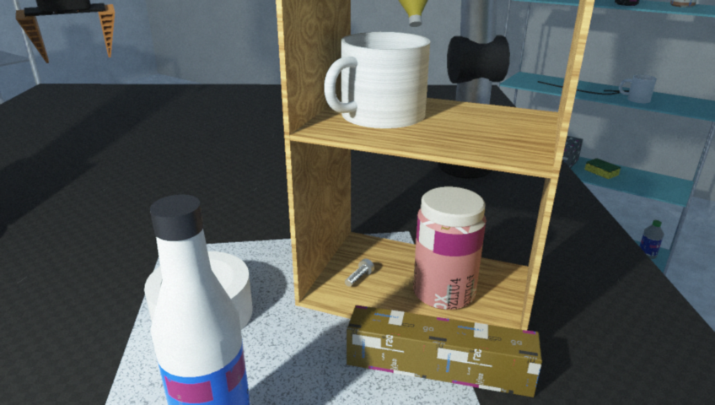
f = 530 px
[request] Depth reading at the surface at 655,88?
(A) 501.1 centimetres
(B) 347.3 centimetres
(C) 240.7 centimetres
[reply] (C)
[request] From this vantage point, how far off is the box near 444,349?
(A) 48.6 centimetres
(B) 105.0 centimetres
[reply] (A)
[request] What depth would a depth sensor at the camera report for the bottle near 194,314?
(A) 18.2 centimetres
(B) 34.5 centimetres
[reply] (B)
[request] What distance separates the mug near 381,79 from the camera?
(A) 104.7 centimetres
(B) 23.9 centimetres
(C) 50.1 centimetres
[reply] (C)
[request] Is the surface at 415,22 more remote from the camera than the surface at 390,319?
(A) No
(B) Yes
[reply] (B)
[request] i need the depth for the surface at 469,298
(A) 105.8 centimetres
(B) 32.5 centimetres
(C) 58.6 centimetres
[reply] (C)
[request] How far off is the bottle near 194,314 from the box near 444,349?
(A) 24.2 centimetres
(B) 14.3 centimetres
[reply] (A)
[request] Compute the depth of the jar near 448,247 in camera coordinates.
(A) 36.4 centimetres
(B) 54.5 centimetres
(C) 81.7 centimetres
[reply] (B)
